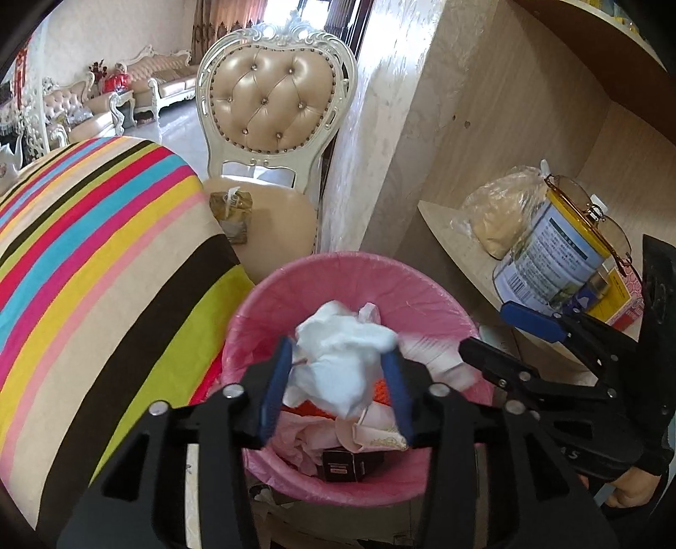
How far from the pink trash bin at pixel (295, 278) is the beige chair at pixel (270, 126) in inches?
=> 27.8 inches
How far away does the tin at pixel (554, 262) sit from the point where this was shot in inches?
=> 7.5 inches
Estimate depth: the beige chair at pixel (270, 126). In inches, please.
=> 28.5 inches
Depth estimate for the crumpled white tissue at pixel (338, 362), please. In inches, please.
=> 4.7 inches
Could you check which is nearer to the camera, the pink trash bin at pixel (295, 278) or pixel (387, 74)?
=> The pink trash bin at pixel (295, 278)
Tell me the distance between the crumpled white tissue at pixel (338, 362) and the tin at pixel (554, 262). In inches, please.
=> 9.1 inches
